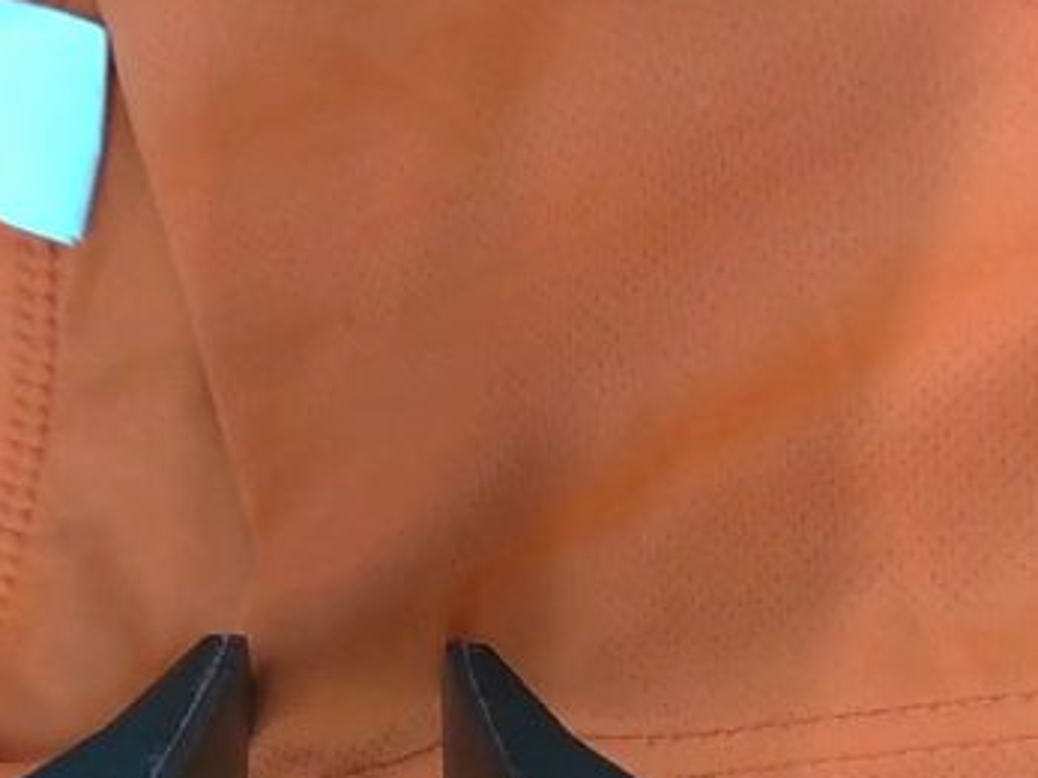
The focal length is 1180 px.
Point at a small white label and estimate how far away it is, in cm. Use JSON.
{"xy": [28, 115], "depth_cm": 14.5}
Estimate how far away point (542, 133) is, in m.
0.132
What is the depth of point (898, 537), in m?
0.132
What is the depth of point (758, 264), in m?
0.129
